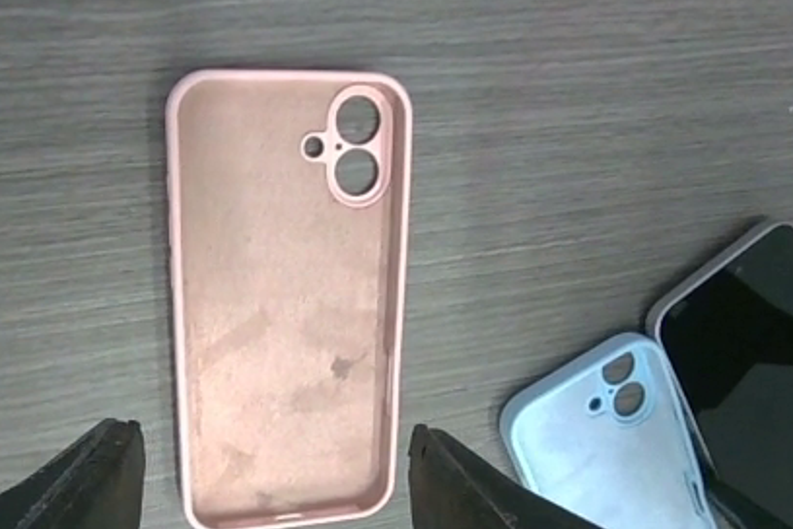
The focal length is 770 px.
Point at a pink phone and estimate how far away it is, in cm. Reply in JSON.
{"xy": [286, 158], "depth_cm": 25.8}
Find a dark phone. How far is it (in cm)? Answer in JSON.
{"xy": [741, 331], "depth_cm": 33.1}
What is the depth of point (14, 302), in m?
0.250
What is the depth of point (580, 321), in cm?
31.3
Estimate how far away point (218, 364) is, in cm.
27.4
